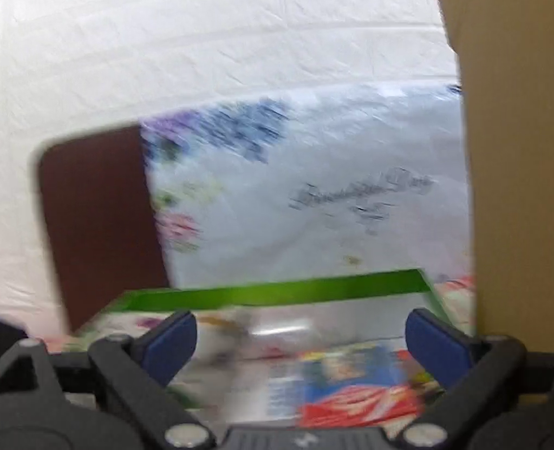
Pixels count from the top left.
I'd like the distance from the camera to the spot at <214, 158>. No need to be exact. 449 mm
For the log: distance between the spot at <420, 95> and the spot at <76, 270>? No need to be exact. 481 mm
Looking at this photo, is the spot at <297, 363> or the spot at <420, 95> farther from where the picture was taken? The spot at <420, 95>
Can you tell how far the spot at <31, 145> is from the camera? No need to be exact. 458 mm
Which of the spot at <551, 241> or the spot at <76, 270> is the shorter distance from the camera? The spot at <551, 241>
